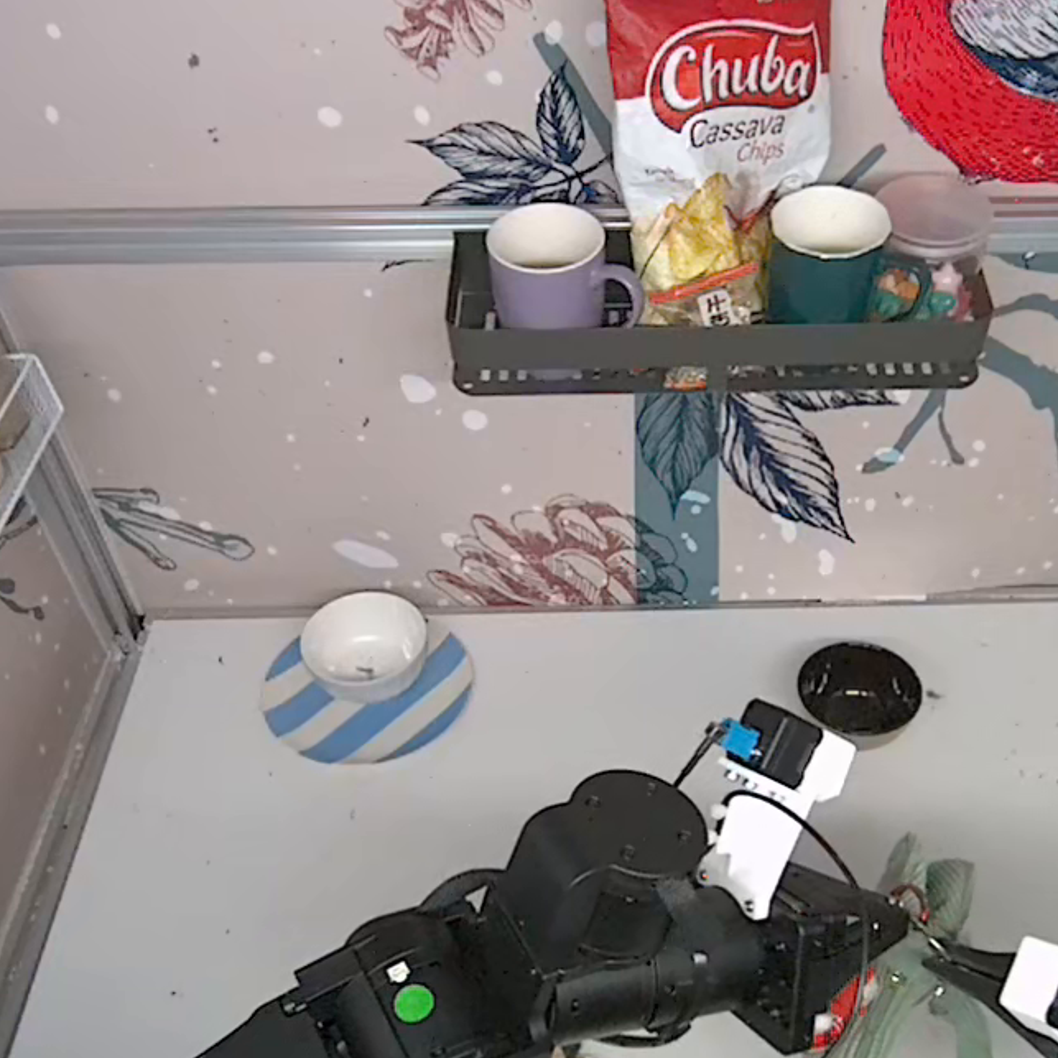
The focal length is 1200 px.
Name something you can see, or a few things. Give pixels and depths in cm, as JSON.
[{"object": "white small bowl", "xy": [367, 644], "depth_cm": 116.1}, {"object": "blue striped saucer", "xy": [318, 721], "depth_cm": 114.0}]
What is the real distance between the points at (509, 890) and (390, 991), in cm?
5.9
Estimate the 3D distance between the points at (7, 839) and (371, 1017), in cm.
80.6
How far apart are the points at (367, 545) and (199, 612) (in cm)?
20.0
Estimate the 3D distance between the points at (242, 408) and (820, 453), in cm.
54.9
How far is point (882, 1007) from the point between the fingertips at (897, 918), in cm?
5.9
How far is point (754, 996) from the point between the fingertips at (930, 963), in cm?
9.9
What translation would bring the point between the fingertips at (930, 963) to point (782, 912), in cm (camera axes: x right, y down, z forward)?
-7.9, -3.5, -5.9
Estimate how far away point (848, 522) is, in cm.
123.9
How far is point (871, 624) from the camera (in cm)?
122.1
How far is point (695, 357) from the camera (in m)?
0.884
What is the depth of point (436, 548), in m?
1.227
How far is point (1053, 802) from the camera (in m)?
1.097
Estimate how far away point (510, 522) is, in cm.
121.6
